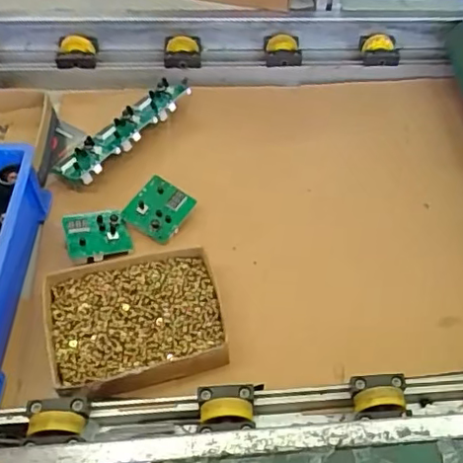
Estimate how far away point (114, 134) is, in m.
0.74
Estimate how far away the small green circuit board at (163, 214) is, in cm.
68.4
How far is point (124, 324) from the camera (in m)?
0.58
